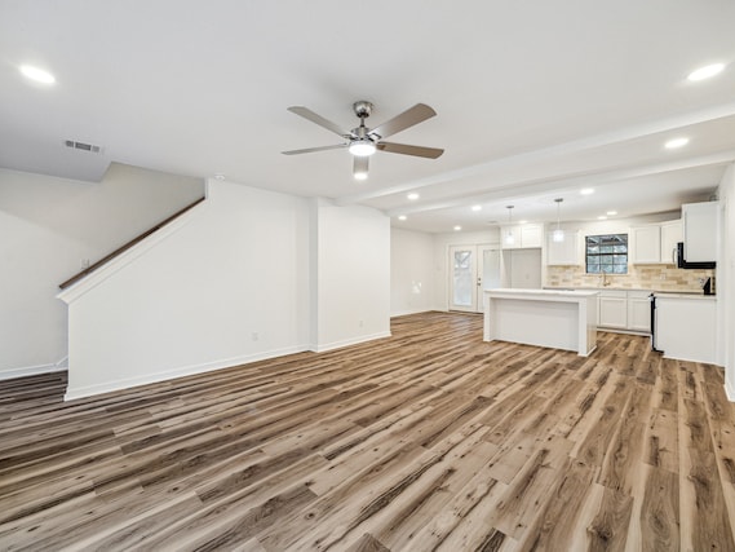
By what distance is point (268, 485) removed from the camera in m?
2.00

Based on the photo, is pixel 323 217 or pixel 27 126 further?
pixel 323 217

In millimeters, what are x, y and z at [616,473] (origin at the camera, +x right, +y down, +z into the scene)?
(1627, 1296, 2138)

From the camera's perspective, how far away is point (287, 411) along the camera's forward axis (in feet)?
9.91

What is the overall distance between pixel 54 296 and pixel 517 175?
6.30 m

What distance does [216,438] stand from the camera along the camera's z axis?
8.31 ft

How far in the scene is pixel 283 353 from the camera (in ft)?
16.7

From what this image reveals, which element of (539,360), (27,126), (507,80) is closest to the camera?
(507,80)

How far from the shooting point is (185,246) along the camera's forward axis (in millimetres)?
4111

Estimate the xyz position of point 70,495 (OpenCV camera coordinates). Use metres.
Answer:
(-1.80, 1.33, 1.88)

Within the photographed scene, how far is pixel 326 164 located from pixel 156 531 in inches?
135

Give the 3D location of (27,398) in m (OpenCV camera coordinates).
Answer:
(-3.63, 1.31, 3.29)

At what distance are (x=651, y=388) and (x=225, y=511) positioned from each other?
441 centimetres

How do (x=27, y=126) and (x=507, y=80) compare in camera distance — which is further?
(x=27, y=126)

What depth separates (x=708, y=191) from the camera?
519 cm

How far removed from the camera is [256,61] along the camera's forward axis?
6.39 feet

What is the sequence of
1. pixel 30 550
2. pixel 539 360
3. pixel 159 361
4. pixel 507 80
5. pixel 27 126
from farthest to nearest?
pixel 539 360
pixel 159 361
pixel 27 126
pixel 507 80
pixel 30 550

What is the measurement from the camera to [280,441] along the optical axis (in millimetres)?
2502

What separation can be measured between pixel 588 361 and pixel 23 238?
25.9 feet

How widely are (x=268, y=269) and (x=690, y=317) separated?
6.32 meters

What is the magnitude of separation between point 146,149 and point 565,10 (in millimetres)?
3696

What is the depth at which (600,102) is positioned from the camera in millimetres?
2487

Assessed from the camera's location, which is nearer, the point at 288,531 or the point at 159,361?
the point at 288,531
